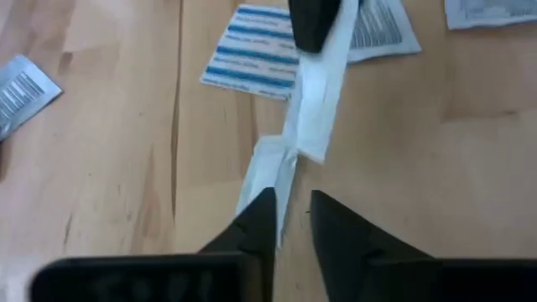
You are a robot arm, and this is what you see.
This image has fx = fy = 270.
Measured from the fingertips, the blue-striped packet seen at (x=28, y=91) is 18.4 cm away.
